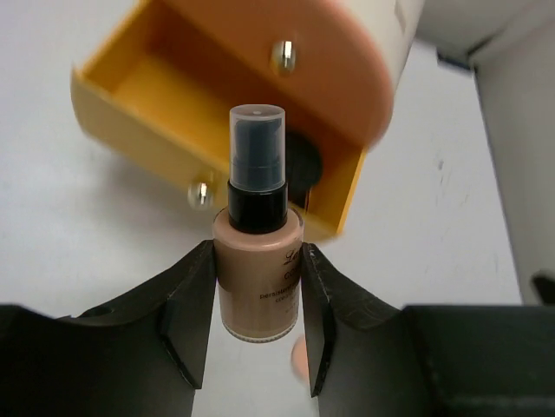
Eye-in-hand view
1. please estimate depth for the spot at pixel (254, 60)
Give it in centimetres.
Approximately 26.4 cm.
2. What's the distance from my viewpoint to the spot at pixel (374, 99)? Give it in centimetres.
That's 25.8 cm.
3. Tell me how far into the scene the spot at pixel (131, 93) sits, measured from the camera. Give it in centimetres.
Its depth is about 29.0 cm.
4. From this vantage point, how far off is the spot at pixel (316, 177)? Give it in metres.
Looks like 0.318 m.
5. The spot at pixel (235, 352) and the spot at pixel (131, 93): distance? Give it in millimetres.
They're about 286 mm apart.
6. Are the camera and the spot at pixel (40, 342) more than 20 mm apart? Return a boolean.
True
